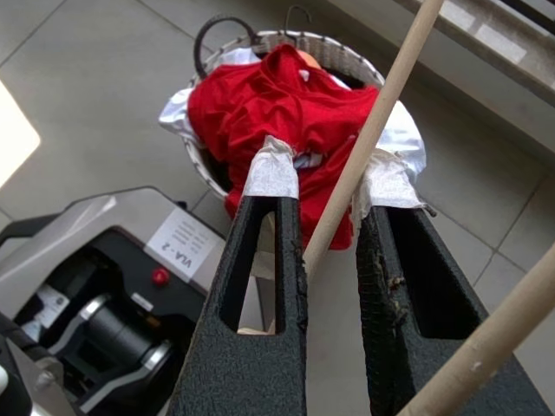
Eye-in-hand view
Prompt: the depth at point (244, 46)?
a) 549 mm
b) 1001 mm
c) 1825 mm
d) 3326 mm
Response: b

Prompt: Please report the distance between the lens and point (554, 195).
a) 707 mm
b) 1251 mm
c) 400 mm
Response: b

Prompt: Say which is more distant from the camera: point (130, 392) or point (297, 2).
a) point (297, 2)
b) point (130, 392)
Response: a

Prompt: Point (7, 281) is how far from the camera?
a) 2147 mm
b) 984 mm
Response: b

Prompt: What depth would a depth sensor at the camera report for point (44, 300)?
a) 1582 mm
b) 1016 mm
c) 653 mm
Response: b

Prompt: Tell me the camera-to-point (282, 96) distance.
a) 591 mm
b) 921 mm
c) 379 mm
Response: b

